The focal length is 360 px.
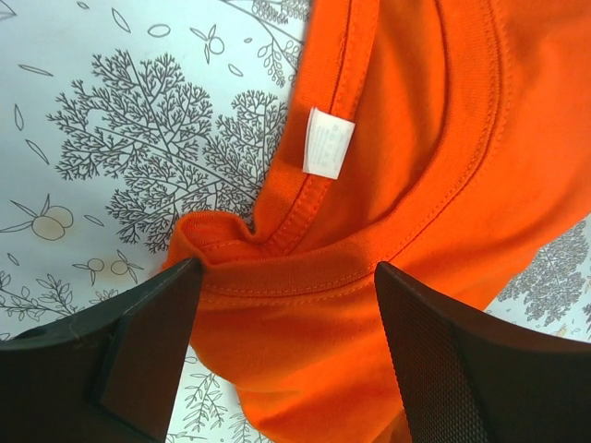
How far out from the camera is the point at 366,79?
14.8cm

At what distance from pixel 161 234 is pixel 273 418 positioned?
120mm

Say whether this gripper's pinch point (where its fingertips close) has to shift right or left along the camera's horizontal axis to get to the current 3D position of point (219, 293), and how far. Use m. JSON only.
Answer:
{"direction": "left", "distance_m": 0.027}

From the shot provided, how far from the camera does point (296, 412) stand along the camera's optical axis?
197 millimetres

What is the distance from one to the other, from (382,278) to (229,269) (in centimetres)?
6.1

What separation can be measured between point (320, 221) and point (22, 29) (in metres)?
0.12

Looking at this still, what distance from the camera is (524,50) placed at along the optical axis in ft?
0.45

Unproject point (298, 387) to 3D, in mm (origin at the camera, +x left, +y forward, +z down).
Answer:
(-5, 180, 81)

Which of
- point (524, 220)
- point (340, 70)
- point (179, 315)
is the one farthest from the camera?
point (524, 220)

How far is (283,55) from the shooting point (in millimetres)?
142

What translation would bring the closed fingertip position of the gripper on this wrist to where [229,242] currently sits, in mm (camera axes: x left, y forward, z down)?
(24, 7, -11)

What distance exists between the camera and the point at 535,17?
0.450 feet

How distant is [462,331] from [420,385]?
0.03 meters

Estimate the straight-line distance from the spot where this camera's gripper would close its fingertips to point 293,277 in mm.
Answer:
6

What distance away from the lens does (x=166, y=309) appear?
11.0 cm

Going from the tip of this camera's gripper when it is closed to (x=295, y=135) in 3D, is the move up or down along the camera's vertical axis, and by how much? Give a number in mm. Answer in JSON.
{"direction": "up", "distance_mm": 55}

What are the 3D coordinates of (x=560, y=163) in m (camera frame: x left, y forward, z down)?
(-0.126, 0.166, -0.028)

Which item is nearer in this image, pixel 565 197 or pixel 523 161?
pixel 523 161

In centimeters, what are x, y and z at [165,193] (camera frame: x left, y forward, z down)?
(5.0, 14.6, -1.3)

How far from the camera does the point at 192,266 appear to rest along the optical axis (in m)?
0.14

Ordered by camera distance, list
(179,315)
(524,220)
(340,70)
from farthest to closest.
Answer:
(524,220)
(340,70)
(179,315)

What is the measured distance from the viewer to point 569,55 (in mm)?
143

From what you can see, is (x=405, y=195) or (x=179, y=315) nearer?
(x=179, y=315)

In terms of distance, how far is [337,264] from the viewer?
0.505ft

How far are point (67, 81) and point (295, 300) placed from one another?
116 mm

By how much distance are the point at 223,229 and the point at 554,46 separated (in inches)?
5.91

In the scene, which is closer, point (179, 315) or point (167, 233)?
point (179, 315)
